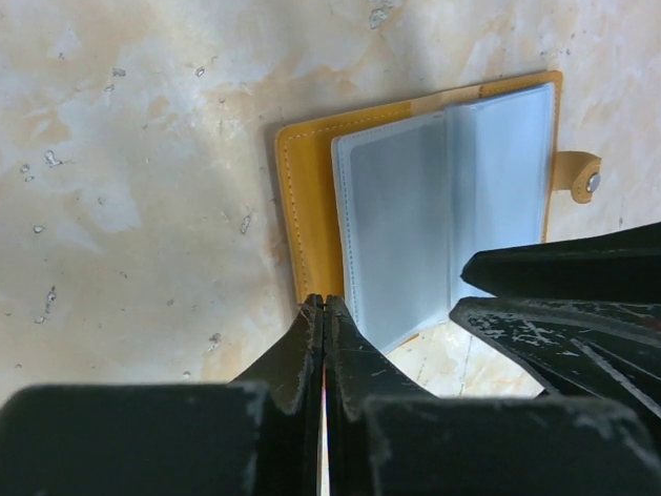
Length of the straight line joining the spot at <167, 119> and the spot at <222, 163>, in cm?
2.1 centimeters
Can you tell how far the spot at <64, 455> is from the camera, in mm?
30 millimeters
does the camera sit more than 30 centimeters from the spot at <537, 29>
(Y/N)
N
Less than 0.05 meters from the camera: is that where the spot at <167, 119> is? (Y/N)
N
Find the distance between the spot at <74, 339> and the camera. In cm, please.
13.2 centimeters
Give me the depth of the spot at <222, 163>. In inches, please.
5.6 inches
